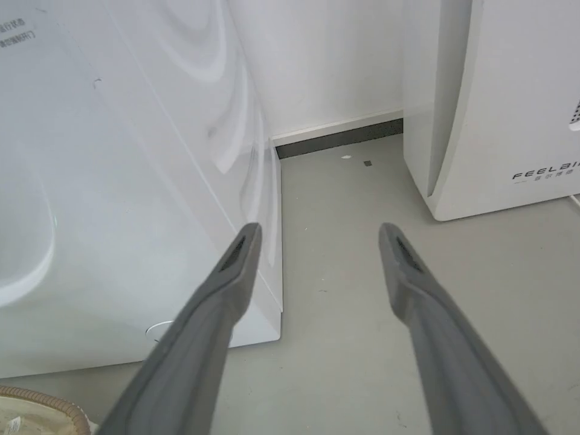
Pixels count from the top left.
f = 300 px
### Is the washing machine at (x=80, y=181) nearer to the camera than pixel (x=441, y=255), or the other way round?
washing machine at (x=80, y=181)

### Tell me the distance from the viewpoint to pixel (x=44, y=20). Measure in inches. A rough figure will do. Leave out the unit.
6

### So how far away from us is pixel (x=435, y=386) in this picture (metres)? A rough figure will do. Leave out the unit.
0.06

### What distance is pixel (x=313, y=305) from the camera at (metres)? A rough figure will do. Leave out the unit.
0.51

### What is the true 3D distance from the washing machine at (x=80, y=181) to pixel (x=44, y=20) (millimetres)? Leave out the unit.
107

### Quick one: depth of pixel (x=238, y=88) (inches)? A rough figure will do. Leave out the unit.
21

